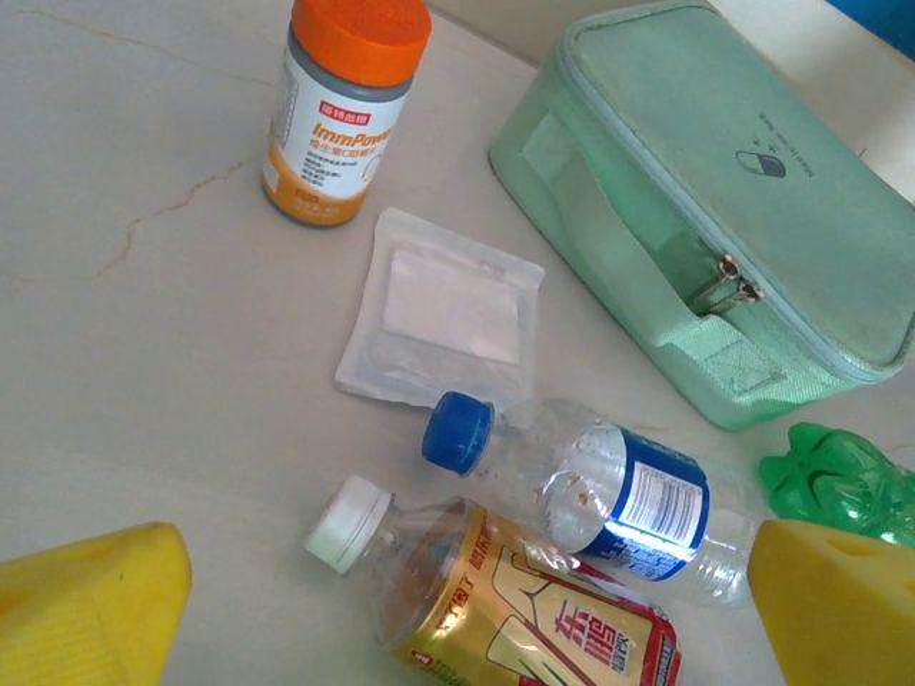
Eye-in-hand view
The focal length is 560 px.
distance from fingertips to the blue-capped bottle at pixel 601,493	0.132 m
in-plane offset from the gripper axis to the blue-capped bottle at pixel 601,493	right by 0.052 m and down by 0.072 m
